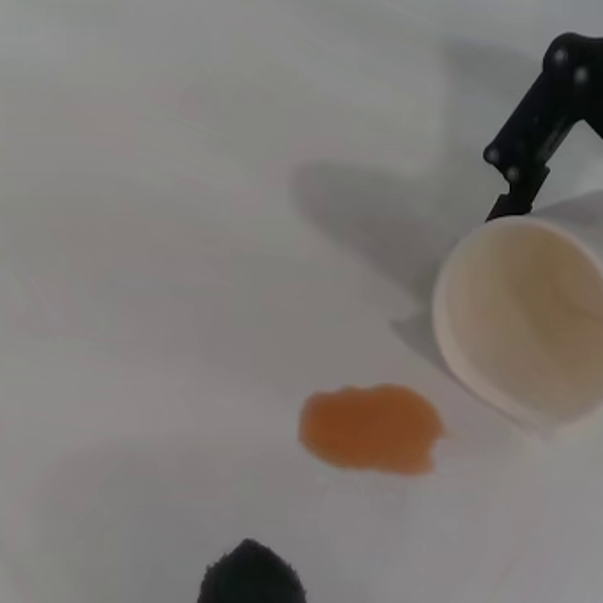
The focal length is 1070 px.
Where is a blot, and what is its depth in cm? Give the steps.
Location: (383, 427)
Edge pixels: (300, 419), (440, 433)
Apparent size = sqrt((440 - 300)**2 + (433 - 419)**2) = 141 px
Actual size ~ 4.7 cm
Distance = focal length * actual size / apparent size = 1070 * 4.7 / 141 = 35.7 cm
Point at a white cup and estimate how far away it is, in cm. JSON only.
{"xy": [536, 291], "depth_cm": 38.7}
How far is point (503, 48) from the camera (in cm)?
59.1
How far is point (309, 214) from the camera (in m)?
0.426
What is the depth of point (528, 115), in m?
0.401
